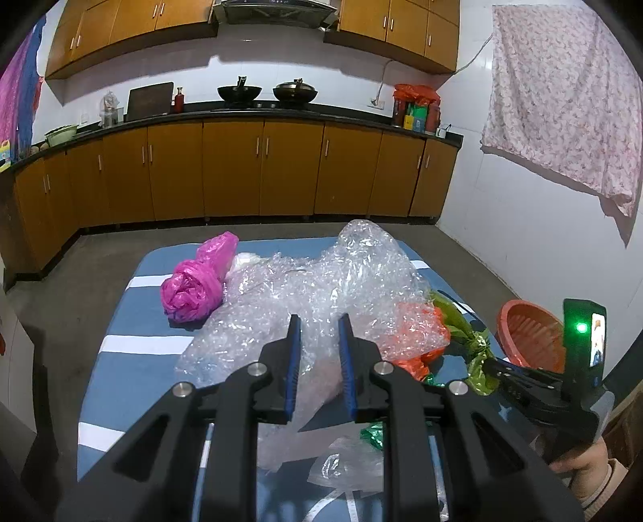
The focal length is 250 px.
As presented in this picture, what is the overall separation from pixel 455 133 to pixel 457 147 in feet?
0.46

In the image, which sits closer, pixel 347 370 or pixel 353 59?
pixel 347 370

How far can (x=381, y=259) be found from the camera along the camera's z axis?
0.492ft

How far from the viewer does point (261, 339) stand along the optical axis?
0.12 metres

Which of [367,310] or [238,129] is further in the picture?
[238,129]

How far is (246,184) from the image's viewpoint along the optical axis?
4.860ft

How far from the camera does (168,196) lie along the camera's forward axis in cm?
136.1

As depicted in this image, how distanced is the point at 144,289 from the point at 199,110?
1858 millimetres

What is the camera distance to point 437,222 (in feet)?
6.72

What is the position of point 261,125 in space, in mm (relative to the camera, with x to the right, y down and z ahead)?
(-359, -828, 1295)

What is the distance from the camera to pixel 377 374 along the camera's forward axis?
72 millimetres

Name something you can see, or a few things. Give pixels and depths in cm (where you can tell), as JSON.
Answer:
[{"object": "grey concrete floor", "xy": [72, 281]}, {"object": "crumpled pink bag", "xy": [193, 289], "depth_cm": 27.1}, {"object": "flowered cloth", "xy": [563, 100]}]

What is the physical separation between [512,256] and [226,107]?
2.25 meters

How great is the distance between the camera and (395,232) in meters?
1.81

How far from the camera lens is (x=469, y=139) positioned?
5.010 ft

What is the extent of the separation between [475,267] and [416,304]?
1744 millimetres

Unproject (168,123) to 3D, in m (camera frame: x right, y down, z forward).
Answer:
(-0.917, -0.843, 1.108)
